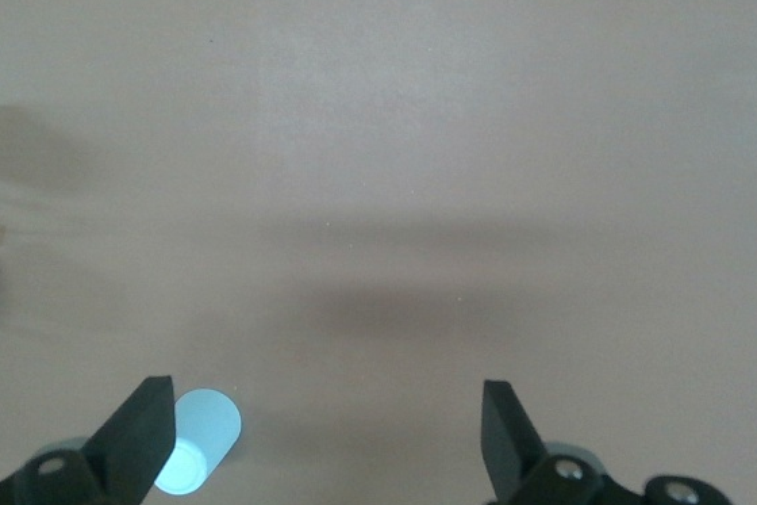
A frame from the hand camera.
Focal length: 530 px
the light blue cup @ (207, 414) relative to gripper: Left by 14.8 cm; down by 19.6 cm; forward by 34.2 cm.
